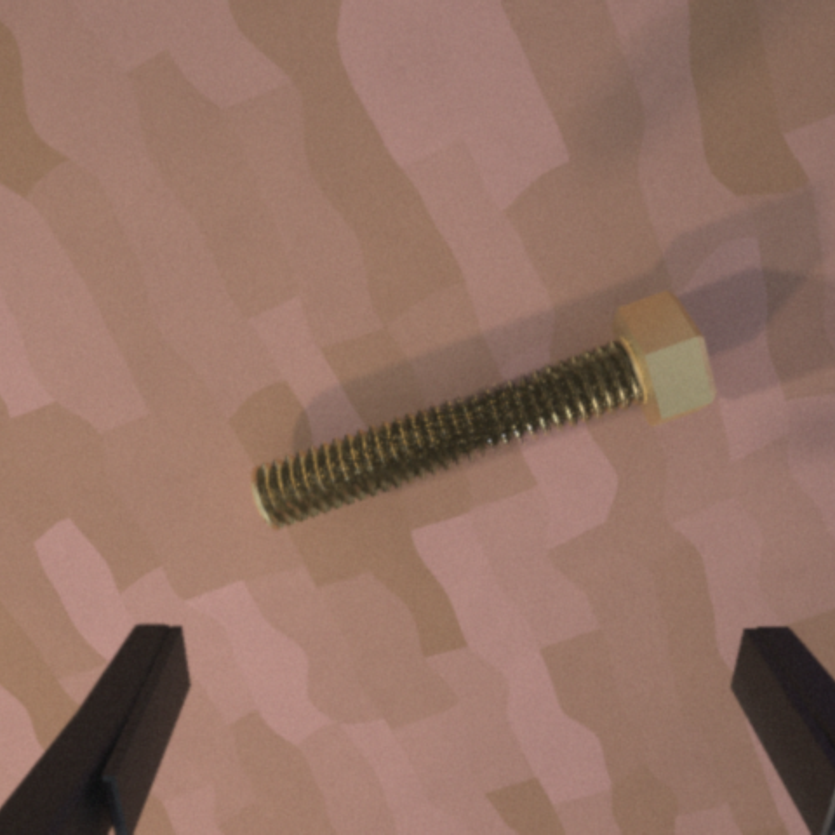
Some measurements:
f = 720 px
Depth-wise, along the approach, point (809, 437) lies in front of the fingers by 3.5 in.
The separation between the fingertips and point (743, 512) measures 5.1 in.
Before approaching the bolt seen at (574, 388), the arm must first move 1.3 in to the right and 1.2 in up.
In the gripper's forward direction, the gap from the tips to the bolt seen at (574, 388) measures 2.6 in.
The lateral and vertical move bringing the gripper in line with point (809, 437) is 4.4 in to the right and 0.2 in up.
To line the gripper up with point (722, 480), it needs to move 3.4 in to the right.
